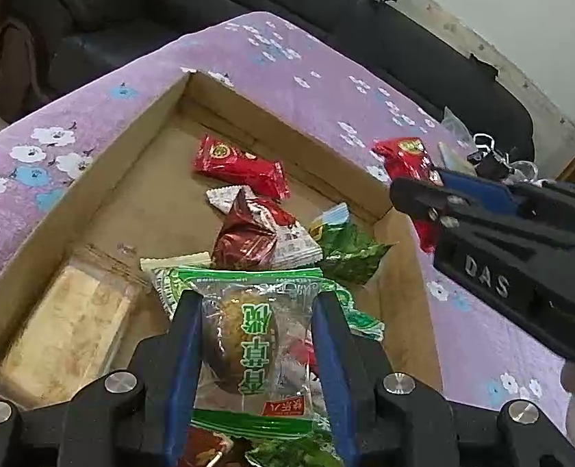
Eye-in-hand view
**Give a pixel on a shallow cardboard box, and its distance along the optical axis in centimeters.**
x=100, y=180, 19.5 cm

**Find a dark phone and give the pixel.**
No dark phone visible

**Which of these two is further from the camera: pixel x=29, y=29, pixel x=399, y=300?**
Pixel x=29, y=29

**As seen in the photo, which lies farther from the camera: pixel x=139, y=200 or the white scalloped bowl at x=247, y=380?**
White scalloped bowl not found

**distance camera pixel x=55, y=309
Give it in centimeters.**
14.9 cm

